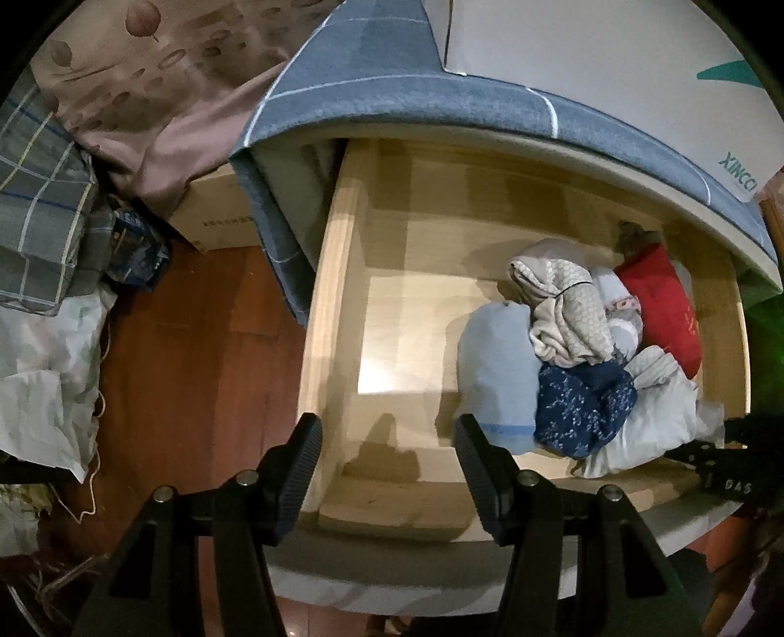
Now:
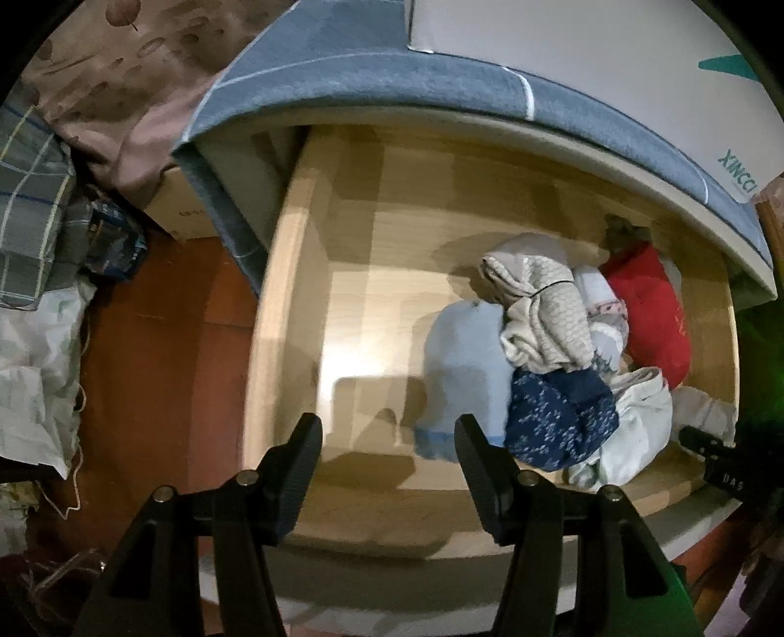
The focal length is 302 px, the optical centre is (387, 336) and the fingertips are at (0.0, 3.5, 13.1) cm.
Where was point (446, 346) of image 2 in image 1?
[479, 343]
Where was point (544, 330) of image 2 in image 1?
[568, 327]
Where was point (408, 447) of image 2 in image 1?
[443, 441]
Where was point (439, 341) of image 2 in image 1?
[473, 339]
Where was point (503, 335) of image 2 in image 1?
[532, 332]
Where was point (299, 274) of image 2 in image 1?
[346, 276]
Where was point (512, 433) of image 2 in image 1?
[541, 420]
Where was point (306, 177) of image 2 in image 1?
[350, 186]
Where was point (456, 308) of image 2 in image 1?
[487, 309]
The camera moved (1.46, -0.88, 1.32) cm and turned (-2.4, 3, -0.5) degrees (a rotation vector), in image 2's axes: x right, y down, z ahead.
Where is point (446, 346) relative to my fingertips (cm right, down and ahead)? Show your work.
In image 1: (479, 343)
Lens distortion: too large to triangulate
Depth by eye ≈ 17.4 cm
Right of the camera = (x - centre x) * depth / focal length = (446 - 387) * 17.4 / 302 = 3.4 cm
Down from the camera = (y - centre y) * depth / focal length = (346 - 336) * 17.4 / 302 = 0.6 cm
From the fingertips = (right, down, depth) - fingertips = (3.4, 0.6, 17.4) - (0.0, 3.5, 13.1) = (3.4, -2.9, 4.3) cm
If I closed now, would that point be between the fingertips? no
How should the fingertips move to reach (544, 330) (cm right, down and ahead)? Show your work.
In image 1: (568, 327)
Lens distortion: noticeable, but triangulation still works here
With the camera's turn undone = (568, 327) rotated by (2.4, -3, 0.5) degrees = (548, 316)
Parallax in y = 316 - 330 = -14 px
Pixels from centre = 316 - 336 = -20 px
Depth = (focal length * move down - pixels from centre * move ahead) / parallax = (302 * (-0.88) - (-20) * 1.32) / (-14) = (-265.76 - (-26.4)) / (-14) = -239.36 / (-14) = 17.1 cm
Right of the camera ≈ 9.8 cm
Down from the camera ≈ -0.4 cm
From the fingertips = (right, down, depth) - fingertips = (9.8, -0.4, 17.1) - (0.0, 3.5, 13.1) = (9.8, -3.9, 4.0) cm
If I closed now, would that point be between the fingertips? no
